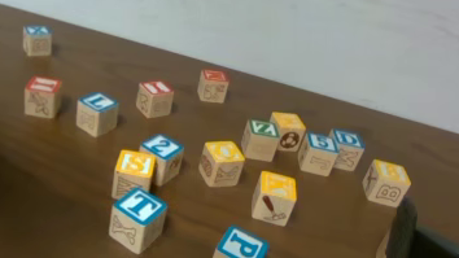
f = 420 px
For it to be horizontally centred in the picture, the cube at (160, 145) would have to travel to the right.
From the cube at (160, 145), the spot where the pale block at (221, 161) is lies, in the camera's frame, 5 cm to the right, 1 cm down and 0 cm forward.
